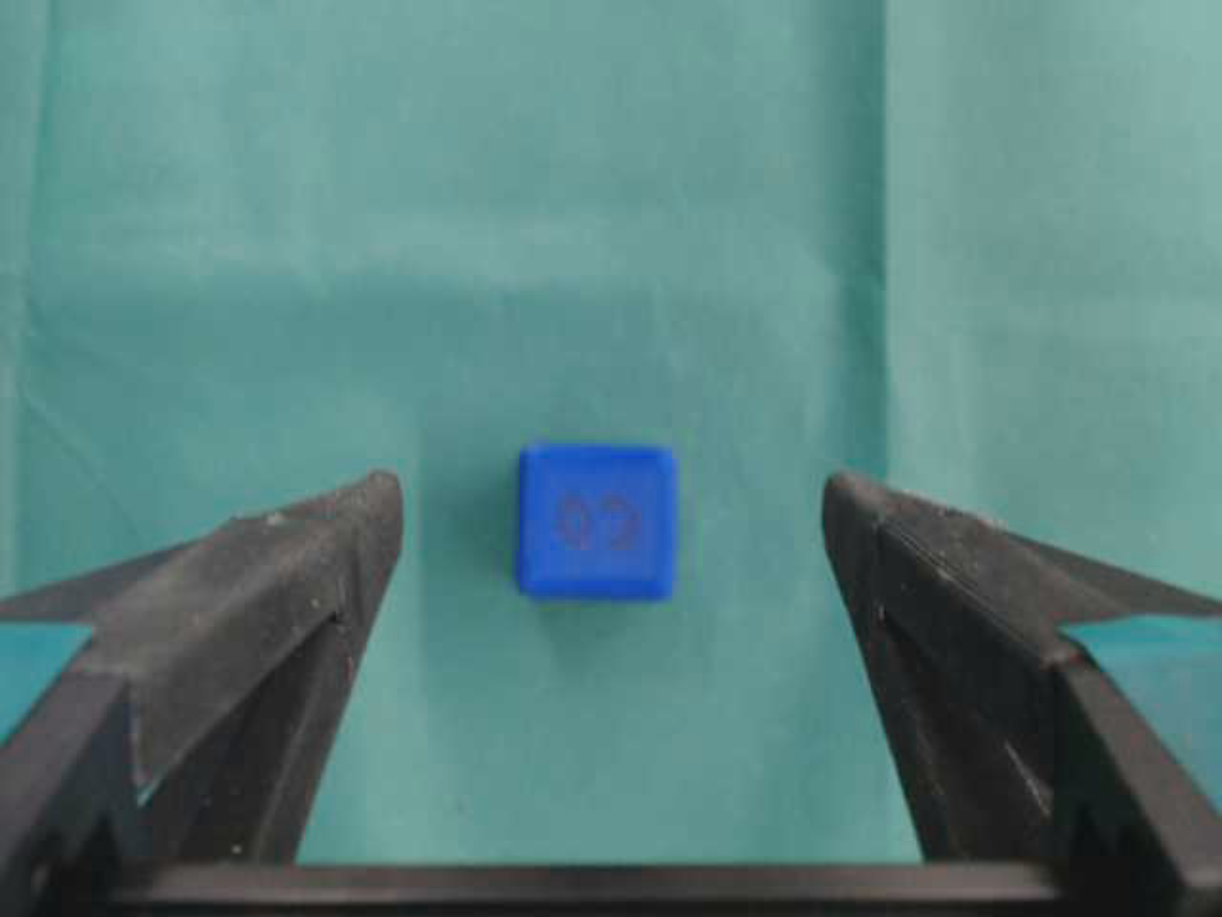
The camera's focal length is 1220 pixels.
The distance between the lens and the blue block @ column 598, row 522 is 30.0 cm.
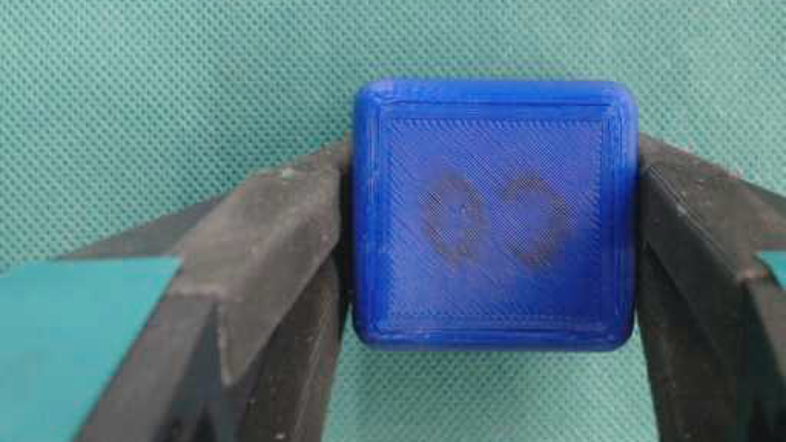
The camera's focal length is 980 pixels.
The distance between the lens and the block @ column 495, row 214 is 13.6 cm.
